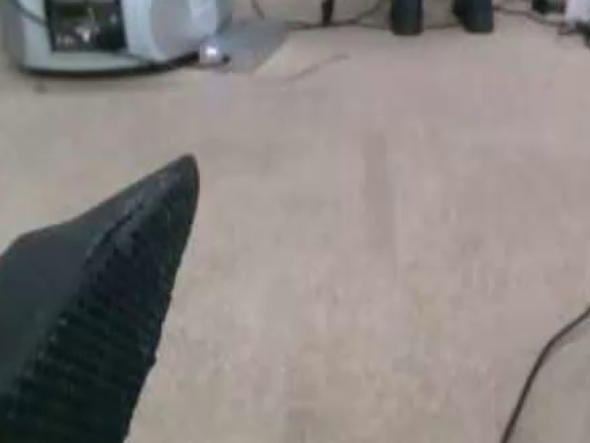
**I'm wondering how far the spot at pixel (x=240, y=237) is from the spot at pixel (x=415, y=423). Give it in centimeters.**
42.8 centimeters

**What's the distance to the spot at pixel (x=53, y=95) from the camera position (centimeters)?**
163.6 centimeters

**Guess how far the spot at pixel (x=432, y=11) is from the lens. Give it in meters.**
1.902 meters

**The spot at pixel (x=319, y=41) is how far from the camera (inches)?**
70.3 inches

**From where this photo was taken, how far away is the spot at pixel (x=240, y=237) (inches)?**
42.7 inches

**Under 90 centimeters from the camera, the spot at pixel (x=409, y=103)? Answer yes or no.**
No

